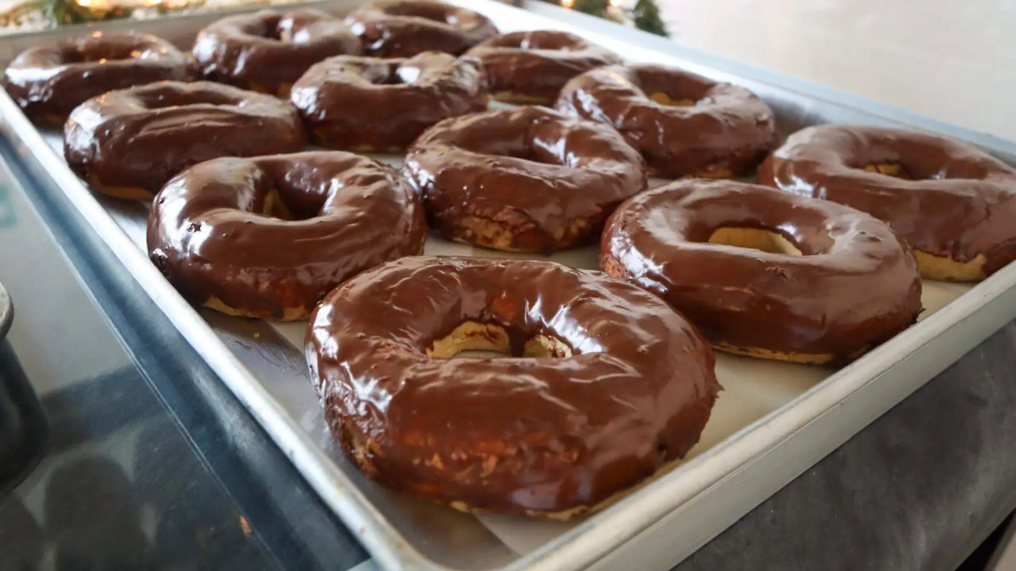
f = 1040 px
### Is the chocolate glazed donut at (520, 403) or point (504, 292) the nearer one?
chocolate glazed donut at (520, 403)

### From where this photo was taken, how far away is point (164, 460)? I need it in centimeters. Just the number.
24.9

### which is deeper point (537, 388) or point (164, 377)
point (164, 377)

